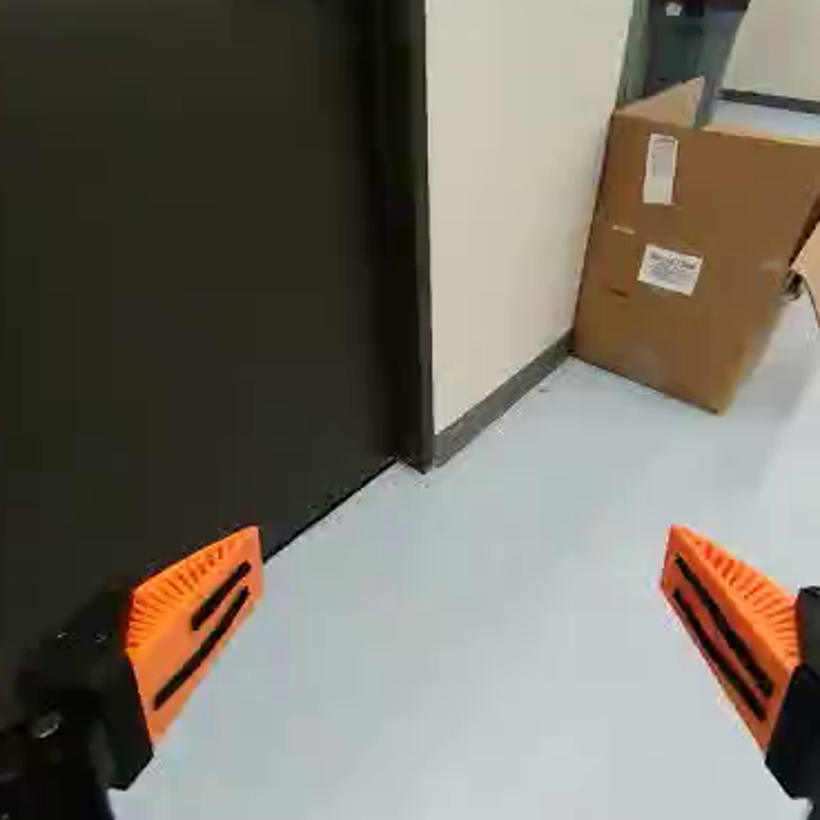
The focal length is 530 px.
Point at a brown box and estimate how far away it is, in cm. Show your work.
Position in the image: (716, 221)
Edges: (661, 388), (760, 135)
Size in the image = sqrt((760 - 661)^2 + (388 - 135)^2) = 272 px
Actual size ≈ 66.7 cm
Depth = focal length * actual size / size in the image = 530 * 66.7 / 272 = 130.0 cm
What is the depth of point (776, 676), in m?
0.119
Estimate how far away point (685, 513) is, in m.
1.195
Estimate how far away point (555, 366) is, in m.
1.610
